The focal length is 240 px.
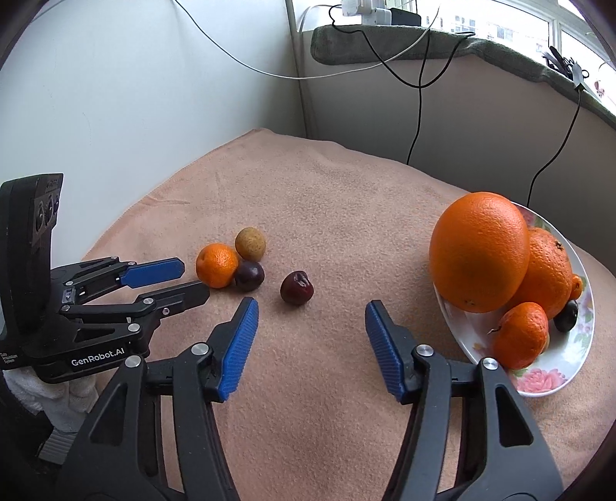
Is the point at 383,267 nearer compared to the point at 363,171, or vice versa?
the point at 383,267

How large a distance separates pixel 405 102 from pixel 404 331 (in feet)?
1.264

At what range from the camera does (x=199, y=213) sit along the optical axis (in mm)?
262

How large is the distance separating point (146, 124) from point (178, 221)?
0.161m

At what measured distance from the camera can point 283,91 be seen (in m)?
0.422

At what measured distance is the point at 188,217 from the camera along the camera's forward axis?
0.859 feet

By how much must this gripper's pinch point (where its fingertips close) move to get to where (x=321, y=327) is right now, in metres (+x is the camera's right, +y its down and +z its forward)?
(0.007, 0.022, 0.028)

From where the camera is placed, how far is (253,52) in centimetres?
31.9

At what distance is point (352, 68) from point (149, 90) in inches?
13.55

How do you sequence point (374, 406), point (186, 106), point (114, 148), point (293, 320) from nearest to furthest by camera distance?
1. point (374, 406)
2. point (293, 320)
3. point (114, 148)
4. point (186, 106)

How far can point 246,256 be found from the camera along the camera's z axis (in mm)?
195

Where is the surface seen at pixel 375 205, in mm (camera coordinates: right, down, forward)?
(66, -38, 229)

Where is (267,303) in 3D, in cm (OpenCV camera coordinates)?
(-3.2, 4.6, 17.5)

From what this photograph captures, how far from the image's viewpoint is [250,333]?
0.105 metres

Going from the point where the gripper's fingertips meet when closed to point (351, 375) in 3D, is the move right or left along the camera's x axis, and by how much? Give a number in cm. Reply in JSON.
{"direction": "right", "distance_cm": 2.5}

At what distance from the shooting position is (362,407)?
4.52 inches

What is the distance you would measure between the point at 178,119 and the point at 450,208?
14.54 inches

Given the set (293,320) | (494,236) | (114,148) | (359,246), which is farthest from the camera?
(114,148)

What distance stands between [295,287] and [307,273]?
0.092 ft

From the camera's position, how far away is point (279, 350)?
14.7cm

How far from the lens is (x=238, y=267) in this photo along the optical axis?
18.2cm

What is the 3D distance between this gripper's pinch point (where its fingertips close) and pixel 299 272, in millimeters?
44

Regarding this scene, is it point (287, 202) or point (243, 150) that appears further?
point (243, 150)

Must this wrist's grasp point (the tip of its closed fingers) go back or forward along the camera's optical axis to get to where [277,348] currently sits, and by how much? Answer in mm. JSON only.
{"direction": "forward", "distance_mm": 19}

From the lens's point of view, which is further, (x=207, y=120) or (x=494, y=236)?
(x=207, y=120)

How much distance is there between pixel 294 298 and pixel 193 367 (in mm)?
103

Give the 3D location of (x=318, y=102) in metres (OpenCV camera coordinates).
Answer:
(0.021, -0.304, 0.448)
